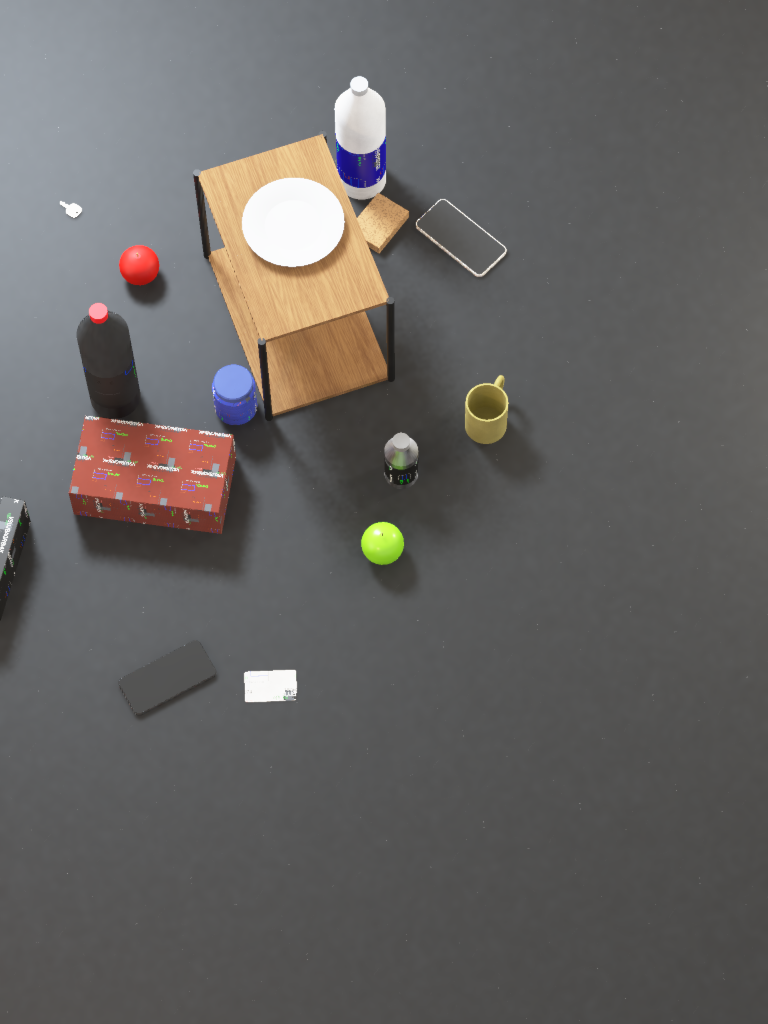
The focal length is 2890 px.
What is the distance between the camera and the jar at x=234, y=395? Tell me briefly.
494 cm.
What is the distance between the camera and the phone at x=461, y=238? Tell me briefly.
517 cm.
What is the distance between the camera and the bottle at x=401, y=461? Tell me briefly.
489 cm.
